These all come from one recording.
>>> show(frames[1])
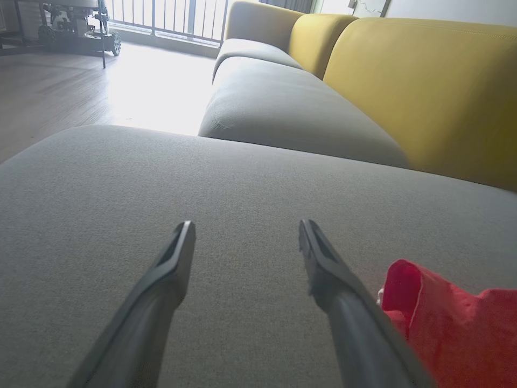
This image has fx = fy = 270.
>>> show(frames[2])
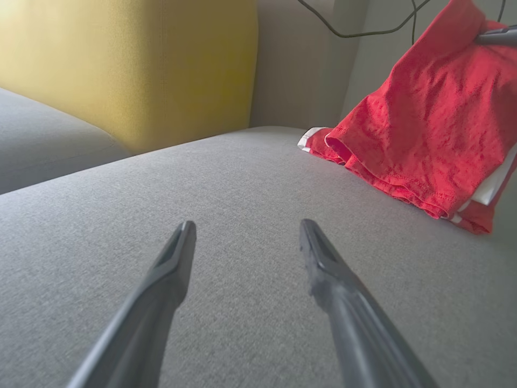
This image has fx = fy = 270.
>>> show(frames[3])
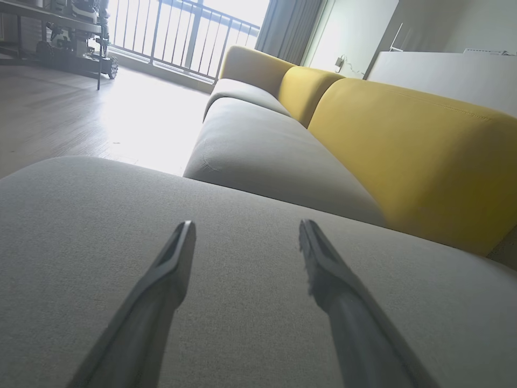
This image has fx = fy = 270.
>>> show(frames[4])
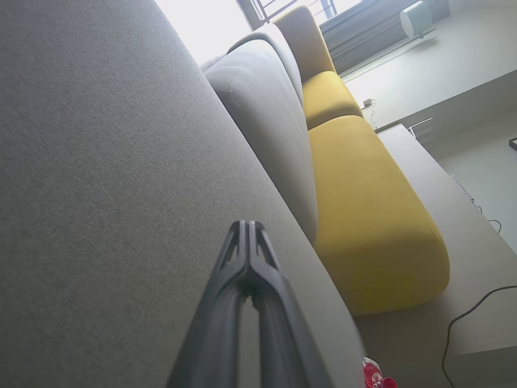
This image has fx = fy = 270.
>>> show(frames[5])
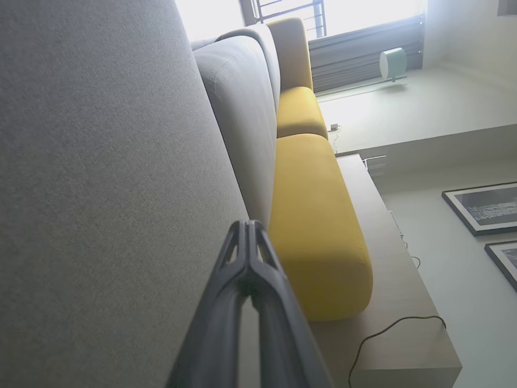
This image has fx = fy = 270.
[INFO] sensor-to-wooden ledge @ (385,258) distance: 117.5cm
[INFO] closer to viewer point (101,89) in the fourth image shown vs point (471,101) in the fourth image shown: Point (101,89) in the fourth image shown
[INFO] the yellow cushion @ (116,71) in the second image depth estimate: 49.8cm
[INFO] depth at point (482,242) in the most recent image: 145.3cm
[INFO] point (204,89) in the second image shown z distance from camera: 52.7cm
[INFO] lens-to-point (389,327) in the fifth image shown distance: 92.5cm
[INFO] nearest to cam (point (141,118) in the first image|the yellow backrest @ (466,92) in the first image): The yellow backrest @ (466,92) in the first image
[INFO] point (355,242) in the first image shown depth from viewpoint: 28.1cm
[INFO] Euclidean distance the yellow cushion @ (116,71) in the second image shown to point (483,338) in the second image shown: 63.3cm
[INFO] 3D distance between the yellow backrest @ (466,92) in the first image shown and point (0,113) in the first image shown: 171.8cm
